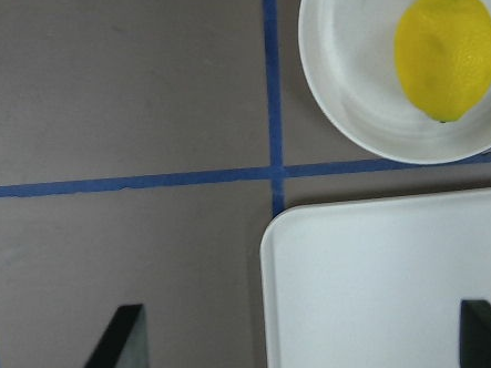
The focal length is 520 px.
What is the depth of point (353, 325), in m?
0.435
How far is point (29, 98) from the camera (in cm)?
37.1
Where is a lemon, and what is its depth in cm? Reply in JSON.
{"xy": [445, 37], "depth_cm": 32.0}
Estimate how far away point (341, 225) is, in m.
0.412
